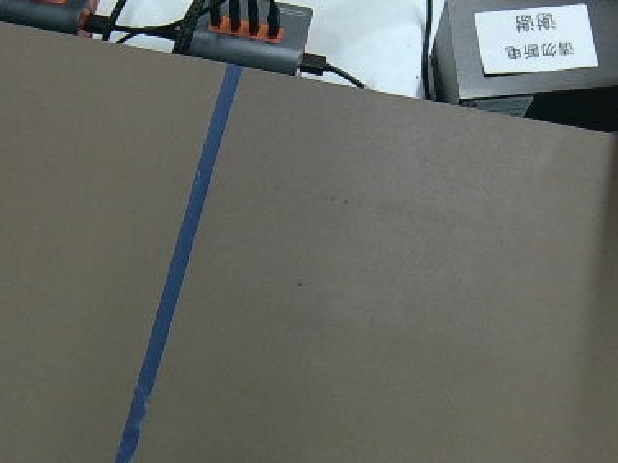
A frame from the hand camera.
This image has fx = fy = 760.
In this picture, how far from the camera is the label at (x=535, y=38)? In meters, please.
Roughly 0.532 meters
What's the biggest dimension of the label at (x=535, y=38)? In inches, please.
Roughly 3.1 inches
